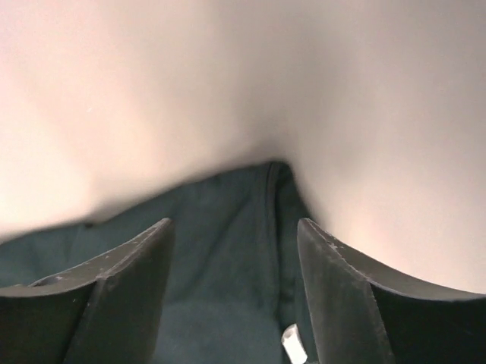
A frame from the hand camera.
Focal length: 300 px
gripper has to go right for the white label near <292, 341>?
Yes.

Relative to the gripper, how far over to the left or right is the shirt near <228, 251>? I need it in mm.
6mm to the left.

Please estimate how far the shirt near <228, 251> lies ahead of the gripper tips along its pointing axis. I need it in mm.
~15mm.

